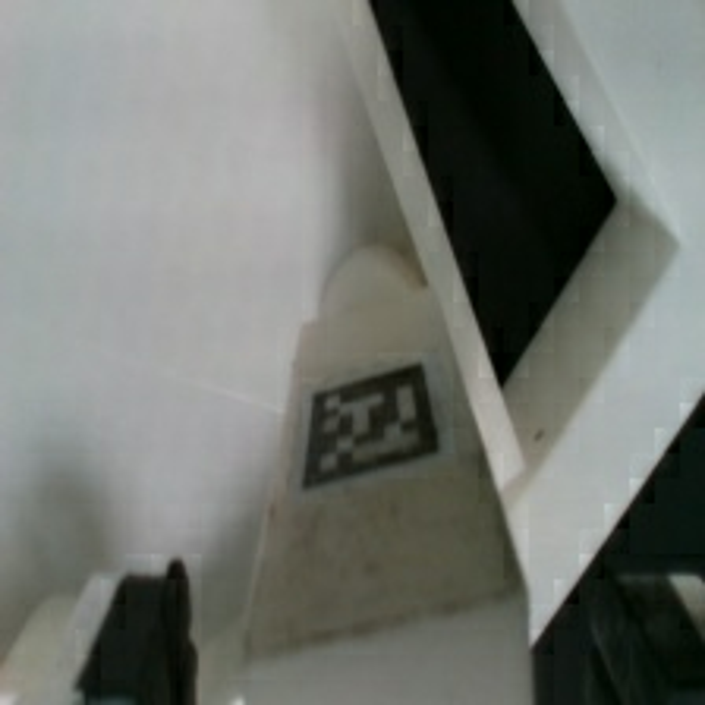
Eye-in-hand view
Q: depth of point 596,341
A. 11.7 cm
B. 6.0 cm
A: A
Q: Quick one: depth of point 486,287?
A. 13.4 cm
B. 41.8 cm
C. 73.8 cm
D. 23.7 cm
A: A
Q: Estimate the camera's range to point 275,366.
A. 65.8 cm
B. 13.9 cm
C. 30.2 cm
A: B
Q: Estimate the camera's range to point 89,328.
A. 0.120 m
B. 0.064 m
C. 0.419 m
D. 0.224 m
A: A
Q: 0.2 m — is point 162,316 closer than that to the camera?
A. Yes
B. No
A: A
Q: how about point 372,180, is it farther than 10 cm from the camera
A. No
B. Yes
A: B
